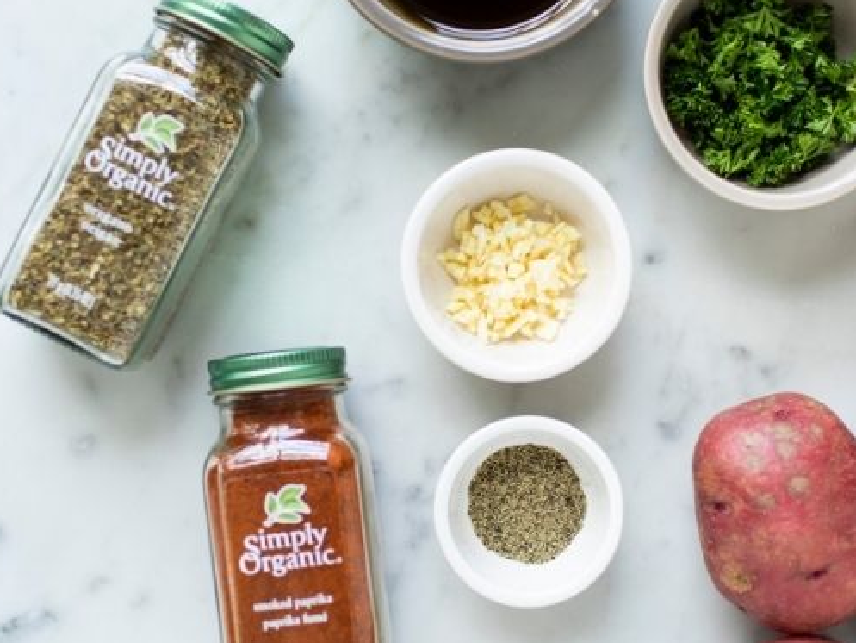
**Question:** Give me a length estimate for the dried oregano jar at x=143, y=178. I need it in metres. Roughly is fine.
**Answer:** ~0.11 metres.

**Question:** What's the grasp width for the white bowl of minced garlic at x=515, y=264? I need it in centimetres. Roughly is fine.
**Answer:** ~7 centimetres.

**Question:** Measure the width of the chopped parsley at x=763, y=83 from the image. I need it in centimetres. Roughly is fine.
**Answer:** ~6 centimetres.

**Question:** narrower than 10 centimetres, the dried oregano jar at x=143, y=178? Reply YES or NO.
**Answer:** YES.

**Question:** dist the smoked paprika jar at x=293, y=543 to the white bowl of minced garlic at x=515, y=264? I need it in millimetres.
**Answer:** ~106 millimetres.

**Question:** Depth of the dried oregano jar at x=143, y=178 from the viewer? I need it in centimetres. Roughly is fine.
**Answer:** ~49 centimetres.

